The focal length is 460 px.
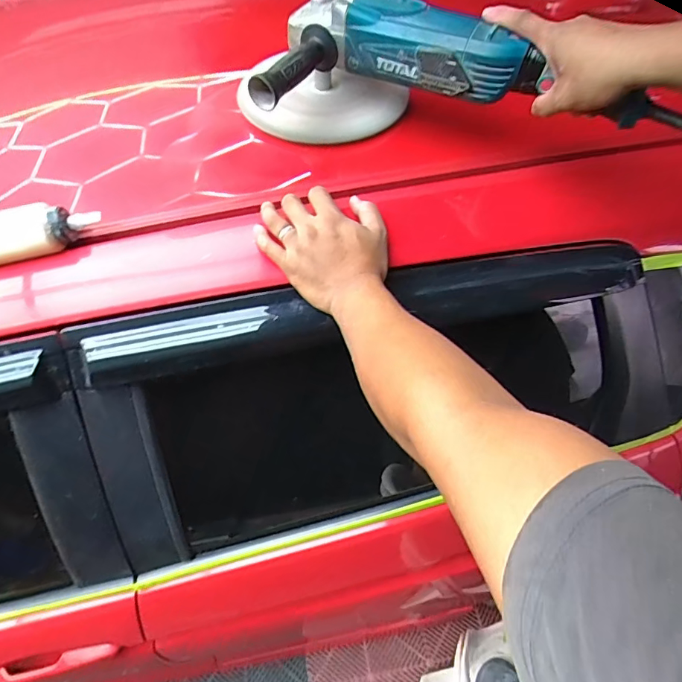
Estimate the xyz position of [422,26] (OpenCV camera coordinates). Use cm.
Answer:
(9.3, -35.9, 52.2)

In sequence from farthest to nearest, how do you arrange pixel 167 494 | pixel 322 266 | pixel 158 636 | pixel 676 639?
pixel 158 636
pixel 167 494
pixel 322 266
pixel 676 639

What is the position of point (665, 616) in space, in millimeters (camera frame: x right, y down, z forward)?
(111, 94, 155)

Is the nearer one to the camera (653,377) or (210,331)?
(210,331)

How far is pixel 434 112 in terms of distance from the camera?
585mm

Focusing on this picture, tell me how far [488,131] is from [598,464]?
1.688 feet

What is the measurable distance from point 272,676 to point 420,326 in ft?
5.171

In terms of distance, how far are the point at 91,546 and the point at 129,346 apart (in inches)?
14.38

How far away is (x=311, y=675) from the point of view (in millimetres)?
1477

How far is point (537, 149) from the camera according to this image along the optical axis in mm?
613

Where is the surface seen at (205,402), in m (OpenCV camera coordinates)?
(-0.174, 0.079, 0.587)

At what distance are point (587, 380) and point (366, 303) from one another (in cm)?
108.9

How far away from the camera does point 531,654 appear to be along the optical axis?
0.188 m

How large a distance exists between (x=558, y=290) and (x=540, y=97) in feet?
0.749

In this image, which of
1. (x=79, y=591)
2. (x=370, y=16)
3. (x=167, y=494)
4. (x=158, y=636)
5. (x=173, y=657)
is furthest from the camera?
(x=173, y=657)

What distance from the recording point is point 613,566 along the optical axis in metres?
0.174

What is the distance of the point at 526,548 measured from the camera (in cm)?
20.1

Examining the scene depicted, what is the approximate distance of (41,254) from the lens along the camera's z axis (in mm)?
512

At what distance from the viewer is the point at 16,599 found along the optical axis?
755mm

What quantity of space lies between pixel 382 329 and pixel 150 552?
581 mm

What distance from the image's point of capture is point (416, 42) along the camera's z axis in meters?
0.527

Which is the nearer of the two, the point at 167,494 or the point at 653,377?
the point at 167,494

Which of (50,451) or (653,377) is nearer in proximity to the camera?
(50,451)
